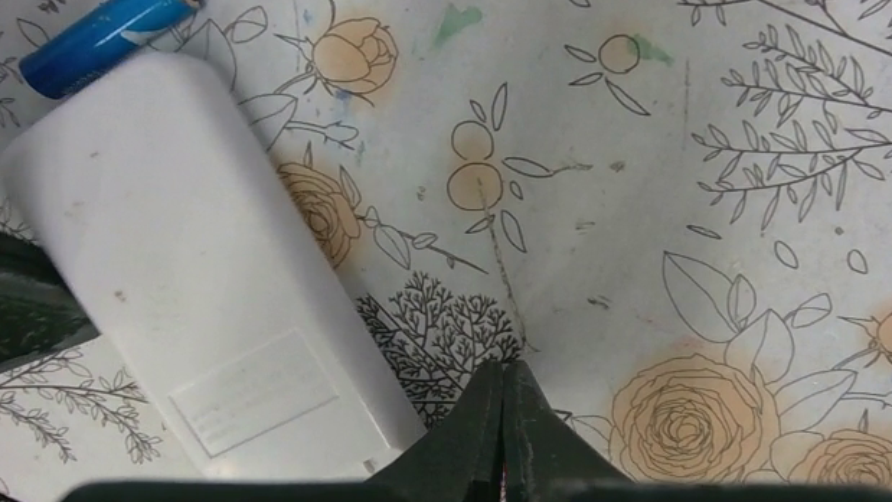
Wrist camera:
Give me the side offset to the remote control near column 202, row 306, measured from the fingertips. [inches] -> left: 2.6
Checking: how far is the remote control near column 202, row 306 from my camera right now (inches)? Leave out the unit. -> 5.4
